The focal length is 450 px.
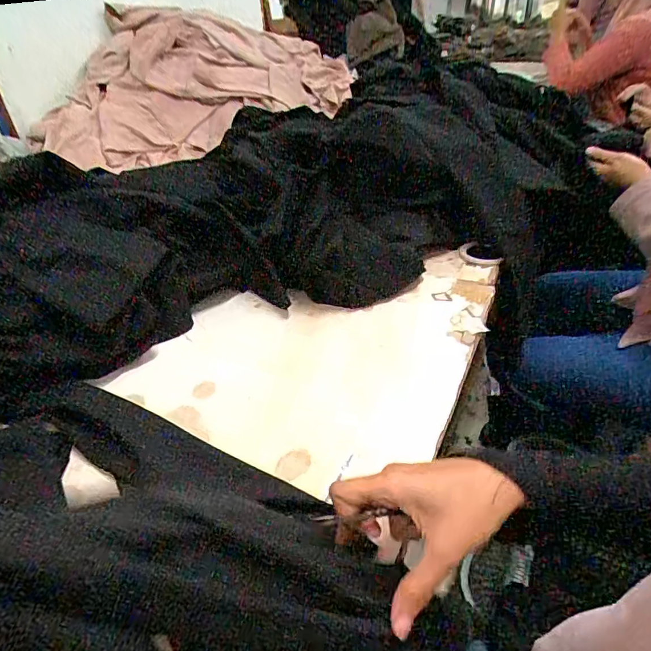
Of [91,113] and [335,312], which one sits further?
[91,113]

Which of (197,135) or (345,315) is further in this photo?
(197,135)

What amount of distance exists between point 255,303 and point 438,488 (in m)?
0.421

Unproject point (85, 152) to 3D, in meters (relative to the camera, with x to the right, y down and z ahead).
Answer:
(-0.585, -0.420, 1.083)

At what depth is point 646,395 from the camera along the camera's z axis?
758 mm

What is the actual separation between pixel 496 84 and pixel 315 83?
2.011 feet

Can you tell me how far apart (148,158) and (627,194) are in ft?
3.467

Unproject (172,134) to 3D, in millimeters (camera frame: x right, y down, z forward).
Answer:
(-398, -493, 1160)

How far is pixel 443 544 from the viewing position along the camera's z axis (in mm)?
287

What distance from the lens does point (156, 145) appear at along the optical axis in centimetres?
115.8

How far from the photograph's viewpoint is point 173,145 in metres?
1.162

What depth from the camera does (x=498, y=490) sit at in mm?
296

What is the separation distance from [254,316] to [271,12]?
1953mm

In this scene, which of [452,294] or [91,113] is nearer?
[452,294]

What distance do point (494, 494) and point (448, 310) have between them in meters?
0.352

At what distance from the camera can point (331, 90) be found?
1441mm

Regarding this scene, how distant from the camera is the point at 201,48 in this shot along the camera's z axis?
1246 mm

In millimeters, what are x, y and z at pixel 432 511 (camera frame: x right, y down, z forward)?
(70, 122, 295)

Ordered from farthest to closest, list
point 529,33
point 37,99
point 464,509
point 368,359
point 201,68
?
point 529,33
point 201,68
point 37,99
point 368,359
point 464,509

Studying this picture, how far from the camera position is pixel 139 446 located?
0.444 m

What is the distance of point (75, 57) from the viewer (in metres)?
1.102

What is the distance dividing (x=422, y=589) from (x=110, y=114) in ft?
4.078

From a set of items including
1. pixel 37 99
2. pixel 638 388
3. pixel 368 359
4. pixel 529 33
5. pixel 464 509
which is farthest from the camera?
pixel 529 33
